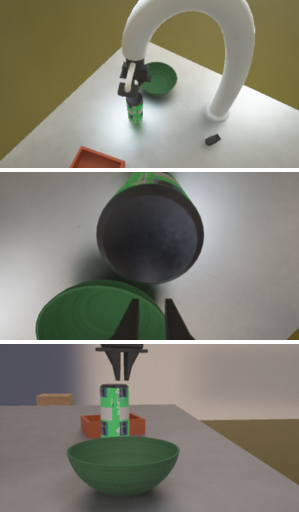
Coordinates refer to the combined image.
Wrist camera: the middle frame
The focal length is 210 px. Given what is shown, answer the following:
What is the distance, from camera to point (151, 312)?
271 millimetres

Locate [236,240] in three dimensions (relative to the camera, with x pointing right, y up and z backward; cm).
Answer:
(9.9, 1.7, -24.4)

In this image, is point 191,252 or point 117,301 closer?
point 191,252

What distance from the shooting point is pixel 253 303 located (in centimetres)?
28.3

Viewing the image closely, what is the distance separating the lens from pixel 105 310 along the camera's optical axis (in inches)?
11.33

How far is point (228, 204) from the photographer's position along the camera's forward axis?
0.226 metres

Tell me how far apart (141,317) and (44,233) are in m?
0.162

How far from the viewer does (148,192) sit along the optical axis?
9.2 cm

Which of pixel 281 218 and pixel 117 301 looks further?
pixel 117 301

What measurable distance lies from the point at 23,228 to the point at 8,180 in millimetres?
51

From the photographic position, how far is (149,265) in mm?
107

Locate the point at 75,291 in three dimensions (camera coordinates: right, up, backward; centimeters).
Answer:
(-8.8, -4.2, -25.4)

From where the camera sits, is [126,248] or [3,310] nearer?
[126,248]

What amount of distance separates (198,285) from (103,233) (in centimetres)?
19.7

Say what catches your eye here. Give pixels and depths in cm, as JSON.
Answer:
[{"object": "can", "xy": [149, 230], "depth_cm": 9.9}, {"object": "bowl", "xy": [97, 312], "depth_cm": 29.1}]

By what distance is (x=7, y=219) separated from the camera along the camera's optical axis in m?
0.238

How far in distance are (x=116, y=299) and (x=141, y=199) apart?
20.7 centimetres

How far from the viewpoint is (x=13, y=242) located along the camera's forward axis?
9.86 inches
